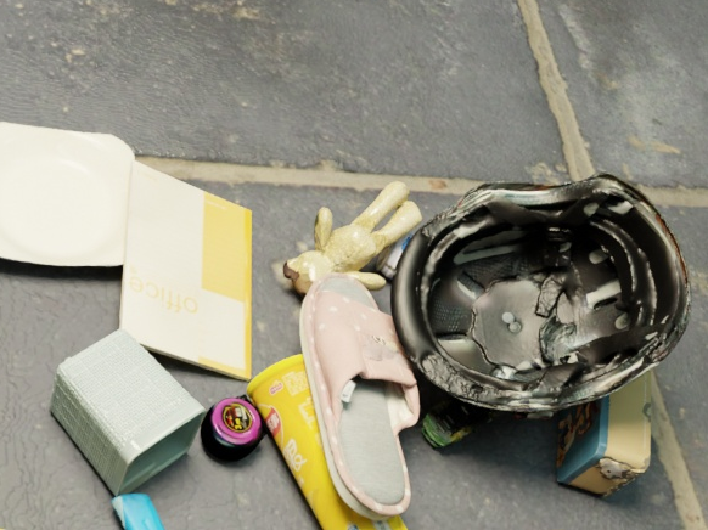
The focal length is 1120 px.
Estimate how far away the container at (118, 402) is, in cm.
99.1
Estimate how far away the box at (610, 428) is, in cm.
115.1
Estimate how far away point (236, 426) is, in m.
1.021
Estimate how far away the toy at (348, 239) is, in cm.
113.7
